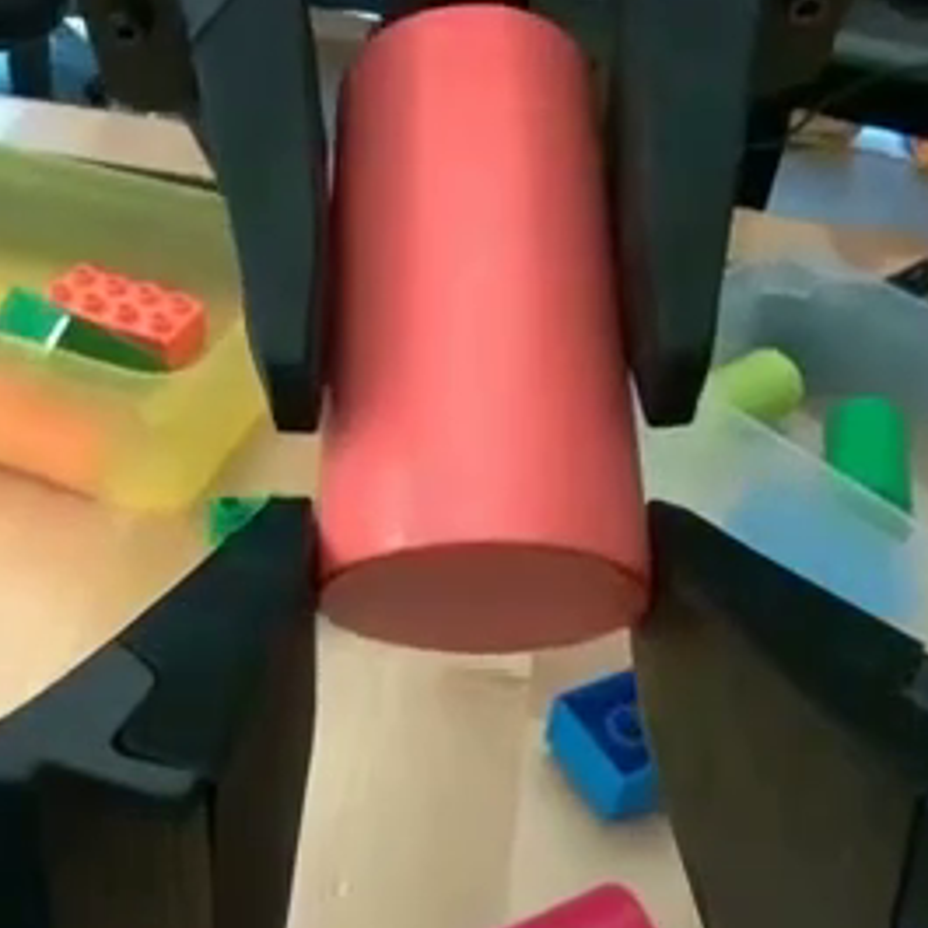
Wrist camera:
- object length the cylinder seen at (x=481, y=460): 0.06 meters.
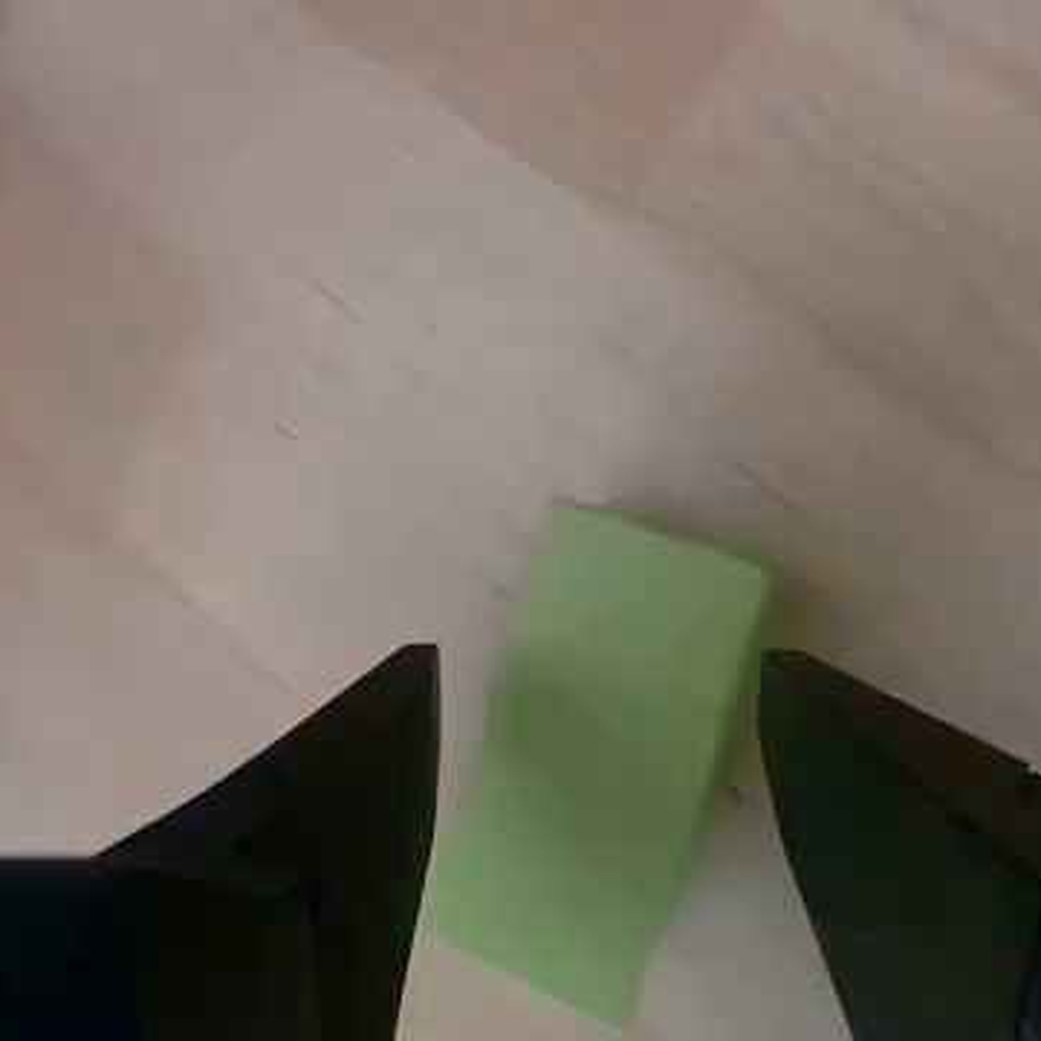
- object length the pale green block: 0.06 meters.
